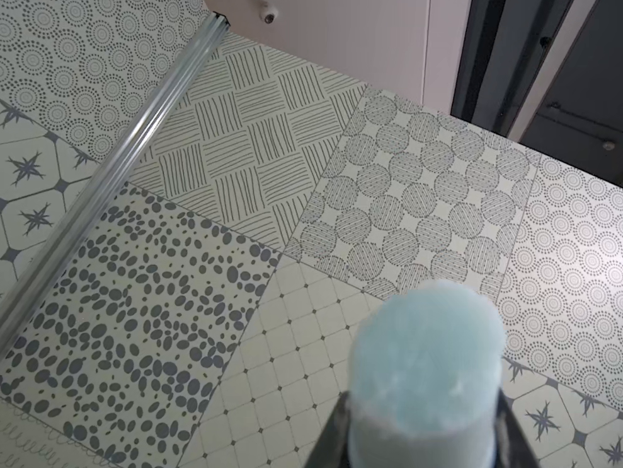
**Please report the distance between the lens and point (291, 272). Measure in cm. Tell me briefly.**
Maybe 74.6 centimeters.

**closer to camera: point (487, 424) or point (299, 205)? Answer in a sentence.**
Point (487, 424) is nearer the lens.

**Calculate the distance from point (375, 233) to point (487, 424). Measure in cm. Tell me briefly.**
Straight line: 67.4 centimeters.

